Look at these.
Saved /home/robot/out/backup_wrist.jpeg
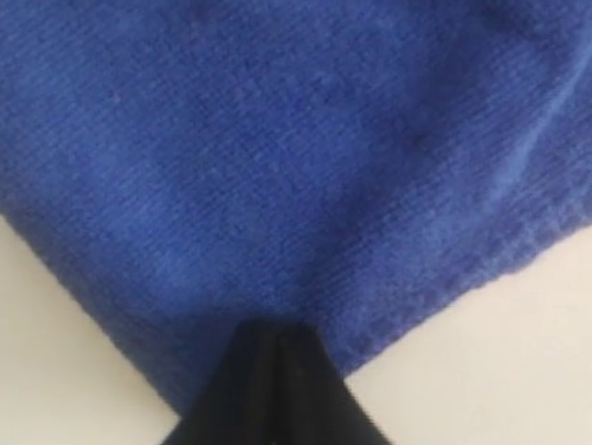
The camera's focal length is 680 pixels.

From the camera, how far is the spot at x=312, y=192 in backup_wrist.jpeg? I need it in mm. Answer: about 112 millimetres
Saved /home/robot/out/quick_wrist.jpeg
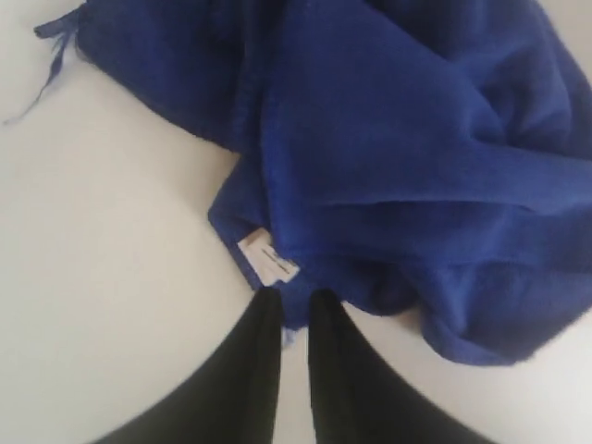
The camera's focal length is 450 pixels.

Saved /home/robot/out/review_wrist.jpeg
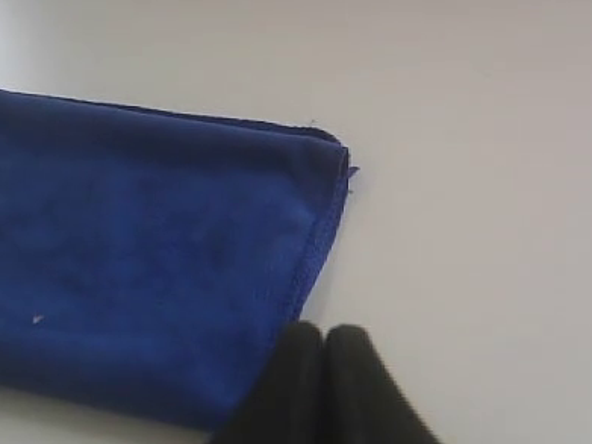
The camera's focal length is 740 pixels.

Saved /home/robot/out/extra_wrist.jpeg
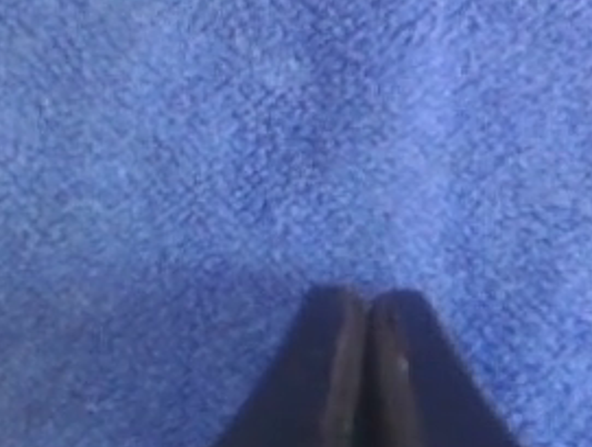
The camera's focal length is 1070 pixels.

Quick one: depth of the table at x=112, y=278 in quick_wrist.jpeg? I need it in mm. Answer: about 204 millimetres
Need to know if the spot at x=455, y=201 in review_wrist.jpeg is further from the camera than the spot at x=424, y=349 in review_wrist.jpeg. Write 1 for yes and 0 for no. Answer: 1
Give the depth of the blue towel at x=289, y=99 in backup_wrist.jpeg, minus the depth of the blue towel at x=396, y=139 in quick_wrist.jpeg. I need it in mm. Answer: -53 millimetres
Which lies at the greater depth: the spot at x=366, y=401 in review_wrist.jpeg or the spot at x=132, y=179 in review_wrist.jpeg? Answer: the spot at x=132, y=179 in review_wrist.jpeg
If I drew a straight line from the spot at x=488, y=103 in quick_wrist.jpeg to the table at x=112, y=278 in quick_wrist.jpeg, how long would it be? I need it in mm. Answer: about 171 millimetres
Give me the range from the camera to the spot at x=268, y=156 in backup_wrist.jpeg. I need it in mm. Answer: about 110 millimetres
